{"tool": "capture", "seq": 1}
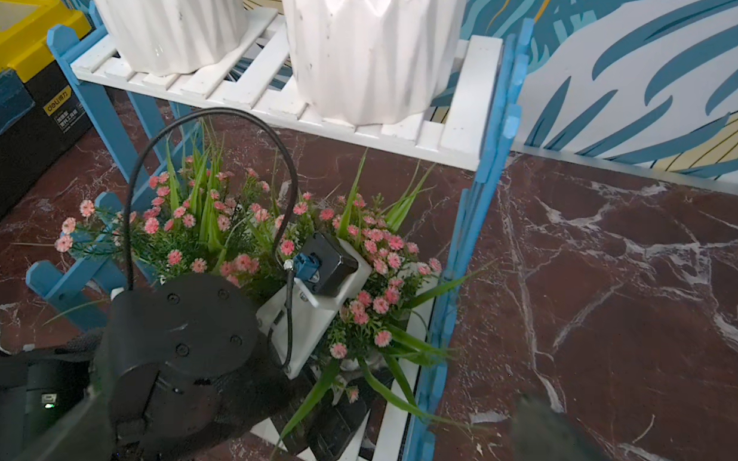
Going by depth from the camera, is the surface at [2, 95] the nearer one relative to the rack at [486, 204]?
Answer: No
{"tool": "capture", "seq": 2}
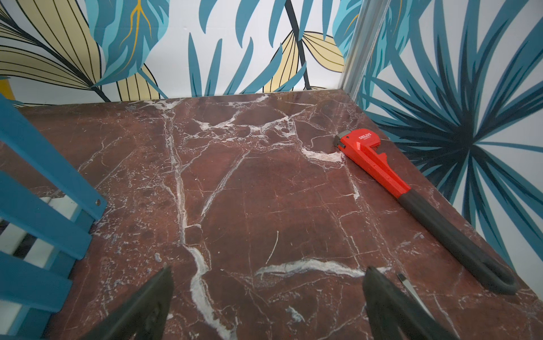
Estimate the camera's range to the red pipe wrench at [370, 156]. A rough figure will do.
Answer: About 27 centimetres
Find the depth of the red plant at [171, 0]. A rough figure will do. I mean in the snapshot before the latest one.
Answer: About 20 centimetres
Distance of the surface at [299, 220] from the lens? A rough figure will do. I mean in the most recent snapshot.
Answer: About 22 centimetres
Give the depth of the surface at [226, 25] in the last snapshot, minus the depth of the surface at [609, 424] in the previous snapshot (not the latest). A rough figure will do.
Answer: -6 centimetres
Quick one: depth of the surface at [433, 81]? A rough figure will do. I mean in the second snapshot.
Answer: About 29 centimetres
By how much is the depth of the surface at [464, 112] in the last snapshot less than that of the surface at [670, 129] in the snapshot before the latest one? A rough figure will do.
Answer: 31 centimetres
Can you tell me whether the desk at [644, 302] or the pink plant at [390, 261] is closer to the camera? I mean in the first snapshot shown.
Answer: The pink plant
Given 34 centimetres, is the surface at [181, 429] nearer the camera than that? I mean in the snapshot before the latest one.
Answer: Yes
